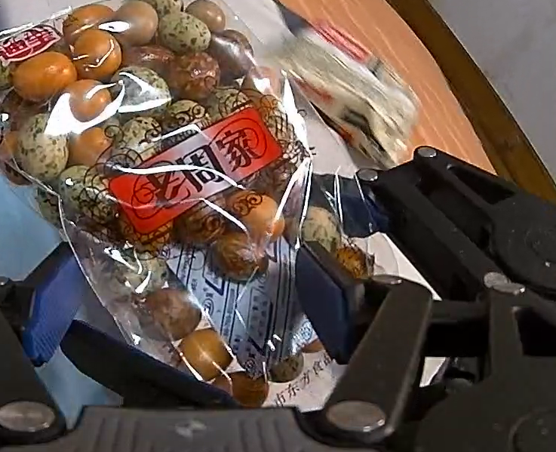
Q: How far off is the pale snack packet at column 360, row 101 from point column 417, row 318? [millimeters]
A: It's about 420 millimeters.
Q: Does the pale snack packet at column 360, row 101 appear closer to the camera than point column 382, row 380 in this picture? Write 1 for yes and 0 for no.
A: 0
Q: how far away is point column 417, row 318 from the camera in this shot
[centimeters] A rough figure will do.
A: Roughly 9 centimeters.
